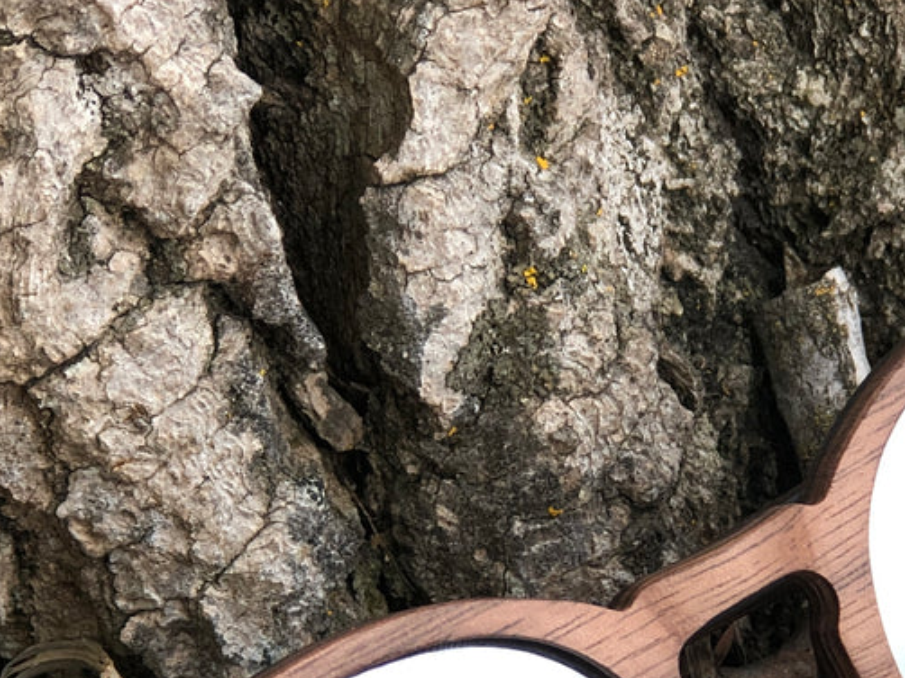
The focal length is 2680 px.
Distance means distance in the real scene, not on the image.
distance from the spot at pixel <164, 612> to the spot at pixel <570, 87> is roughly 63 millimeters
The wooden frame at <635, 651> and the sunglasses nose bridge at <725, 574> sit about 12 millimeters from each other.
The spot at pixel <402, 58> and the spot at pixel <338, 545> sit about 47 millimeters from each other.
In camera coordinates, the sunglasses nose bridge has a depth of 248 millimeters.
The spot at pixel <570, 87> appears at a camera distance of 254 millimeters.
